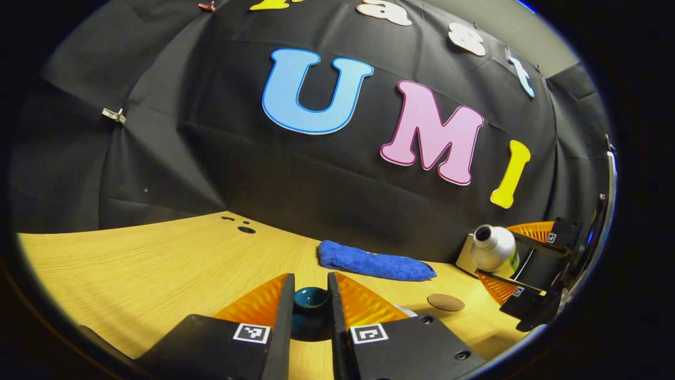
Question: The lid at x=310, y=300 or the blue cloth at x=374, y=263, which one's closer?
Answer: the lid

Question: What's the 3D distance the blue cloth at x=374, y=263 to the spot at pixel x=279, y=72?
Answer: 68.1 centimetres

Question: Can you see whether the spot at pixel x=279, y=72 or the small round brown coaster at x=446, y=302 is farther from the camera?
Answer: the spot at pixel x=279, y=72

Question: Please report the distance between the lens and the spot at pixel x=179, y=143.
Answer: 50.6 centimetres

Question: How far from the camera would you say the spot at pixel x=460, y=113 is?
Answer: 57.8 centimetres

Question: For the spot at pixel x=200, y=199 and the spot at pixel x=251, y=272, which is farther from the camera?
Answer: the spot at pixel x=200, y=199

